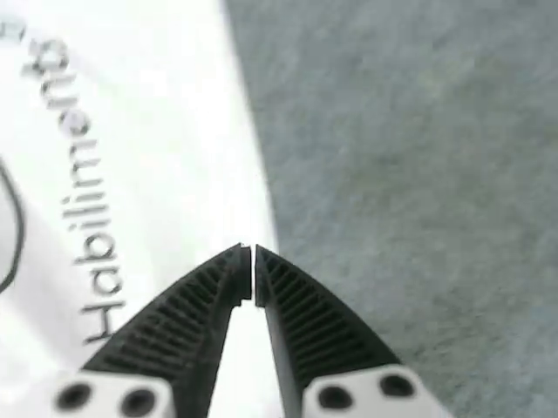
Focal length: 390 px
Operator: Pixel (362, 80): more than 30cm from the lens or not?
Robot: No.
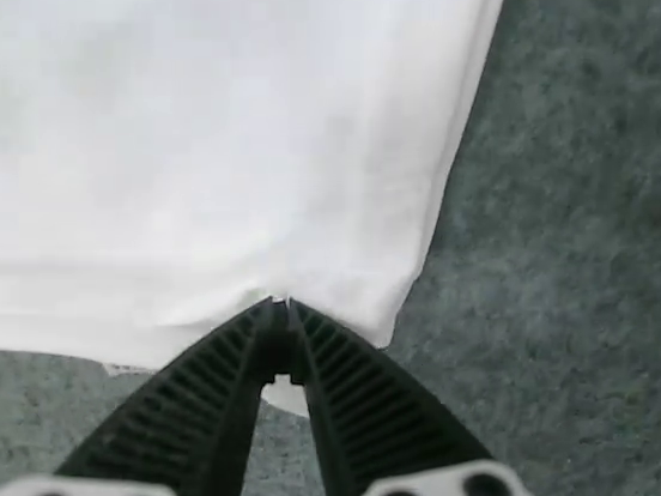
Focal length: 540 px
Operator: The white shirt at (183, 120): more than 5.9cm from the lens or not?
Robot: Yes.
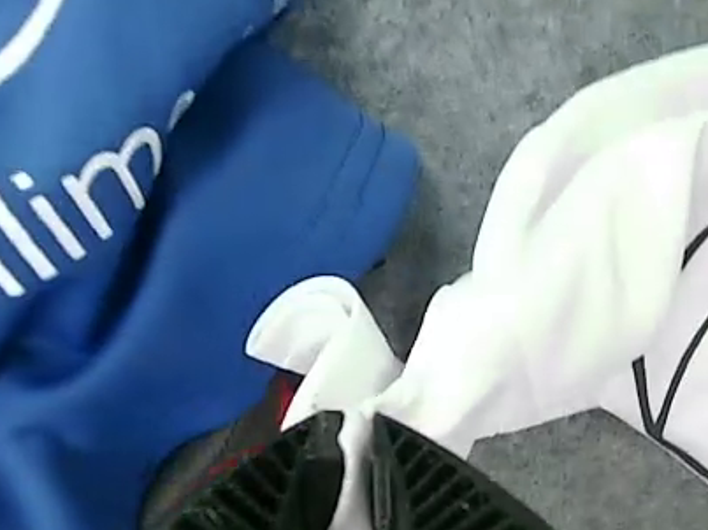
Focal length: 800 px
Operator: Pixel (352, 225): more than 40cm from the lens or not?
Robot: No.
